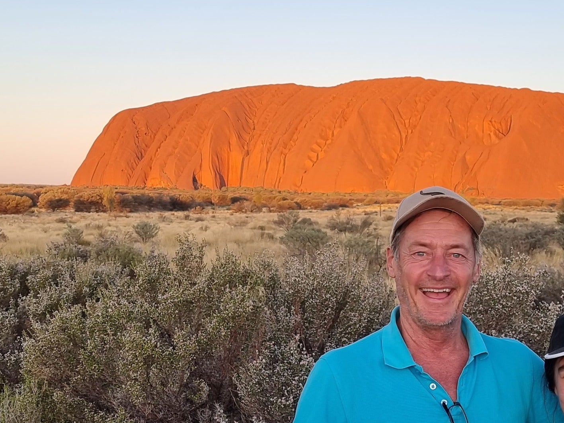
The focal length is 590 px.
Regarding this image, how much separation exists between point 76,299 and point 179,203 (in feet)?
143

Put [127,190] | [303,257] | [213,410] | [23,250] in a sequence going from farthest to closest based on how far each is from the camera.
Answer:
[127,190], [23,250], [303,257], [213,410]

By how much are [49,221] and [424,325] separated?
89.2 ft

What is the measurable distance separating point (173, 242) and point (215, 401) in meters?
13.1

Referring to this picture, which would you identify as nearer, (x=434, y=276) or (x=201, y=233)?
(x=434, y=276)

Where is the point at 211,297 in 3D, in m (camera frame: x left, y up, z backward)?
(0.48, -0.59, -4.09)

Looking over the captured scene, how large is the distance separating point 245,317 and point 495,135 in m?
75.9

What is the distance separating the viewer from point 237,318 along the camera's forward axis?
12.0 feet

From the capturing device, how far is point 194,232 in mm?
20517

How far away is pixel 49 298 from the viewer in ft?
17.1

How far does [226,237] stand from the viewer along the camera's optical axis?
17.3 metres

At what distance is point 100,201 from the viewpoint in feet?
142

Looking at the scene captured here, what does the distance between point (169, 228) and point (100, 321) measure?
18.6 m

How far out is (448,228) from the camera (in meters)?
2.04

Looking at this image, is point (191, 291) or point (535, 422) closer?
point (535, 422)

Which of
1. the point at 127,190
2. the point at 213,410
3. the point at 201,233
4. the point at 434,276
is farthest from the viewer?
the point at 127,190

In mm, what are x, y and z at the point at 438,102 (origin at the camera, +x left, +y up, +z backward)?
(-21348, 14903, -78197)

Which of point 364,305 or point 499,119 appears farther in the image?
point 499,119

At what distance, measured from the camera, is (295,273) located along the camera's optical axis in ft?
13.7

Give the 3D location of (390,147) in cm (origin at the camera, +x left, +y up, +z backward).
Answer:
(-1423, 837, -7606)

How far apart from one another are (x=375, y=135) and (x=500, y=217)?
48611mm

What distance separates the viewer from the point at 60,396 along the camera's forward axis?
353 cm

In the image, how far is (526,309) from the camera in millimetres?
3835
